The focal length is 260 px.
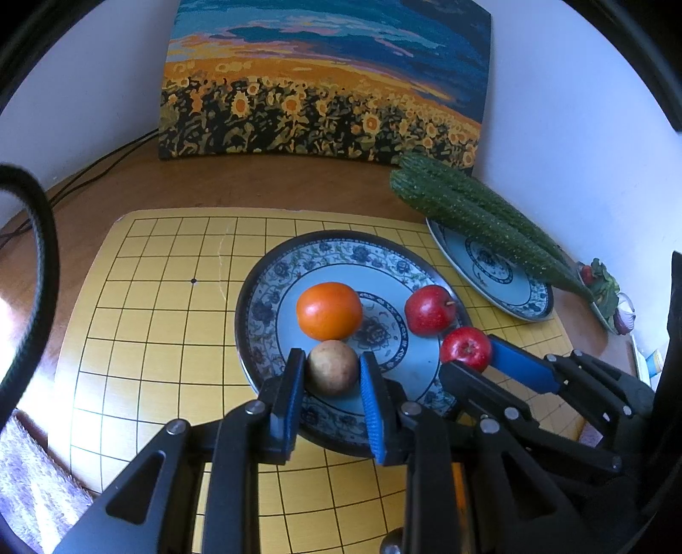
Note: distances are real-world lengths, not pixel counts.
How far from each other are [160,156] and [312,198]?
0.205 metres

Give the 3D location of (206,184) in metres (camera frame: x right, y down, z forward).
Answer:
(-0.124, -0.106, 0.226)

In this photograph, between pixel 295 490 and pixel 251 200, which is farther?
pixel 251 200

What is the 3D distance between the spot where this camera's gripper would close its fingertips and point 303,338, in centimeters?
2.0

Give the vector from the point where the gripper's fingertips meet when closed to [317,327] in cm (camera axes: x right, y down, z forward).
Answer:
(-0.6, -1.7, -0.6)

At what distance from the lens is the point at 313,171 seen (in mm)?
280

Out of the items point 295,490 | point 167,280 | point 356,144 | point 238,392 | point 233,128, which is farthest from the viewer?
point 356,144

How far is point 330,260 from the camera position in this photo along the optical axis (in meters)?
0.181

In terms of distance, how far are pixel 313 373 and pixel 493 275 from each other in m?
0.209

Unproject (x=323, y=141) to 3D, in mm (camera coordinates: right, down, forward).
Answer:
(-9, -192, 299)

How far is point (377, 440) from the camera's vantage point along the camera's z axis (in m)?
0.071

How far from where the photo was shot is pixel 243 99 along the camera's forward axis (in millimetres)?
237

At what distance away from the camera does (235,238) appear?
0.599ft

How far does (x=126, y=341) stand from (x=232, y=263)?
3.45 inches

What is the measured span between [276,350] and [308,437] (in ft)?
0.163

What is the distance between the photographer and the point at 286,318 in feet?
0.479

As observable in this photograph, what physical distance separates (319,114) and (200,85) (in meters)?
0.156

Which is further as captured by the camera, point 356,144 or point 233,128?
point 356,144

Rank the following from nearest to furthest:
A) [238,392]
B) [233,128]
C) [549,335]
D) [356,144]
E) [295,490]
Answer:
[295,490]
[238,392]
[549,335]
[233,128]
[356,144]

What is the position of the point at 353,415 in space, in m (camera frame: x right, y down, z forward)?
(0.011, 0.062, 0.119)

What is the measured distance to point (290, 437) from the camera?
7.2 cm

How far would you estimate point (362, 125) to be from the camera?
11.74 inches

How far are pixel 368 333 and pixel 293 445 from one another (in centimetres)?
9.0

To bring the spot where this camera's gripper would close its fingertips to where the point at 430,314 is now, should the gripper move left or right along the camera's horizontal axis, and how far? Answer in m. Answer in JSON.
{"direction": "right", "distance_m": 0.058}

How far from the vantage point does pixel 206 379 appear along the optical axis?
118 mm

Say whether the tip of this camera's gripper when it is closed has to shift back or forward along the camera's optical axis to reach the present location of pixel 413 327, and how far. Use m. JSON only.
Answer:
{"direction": "forward", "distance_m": 0.022}

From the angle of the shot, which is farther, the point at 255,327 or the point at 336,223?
the point at 336,223
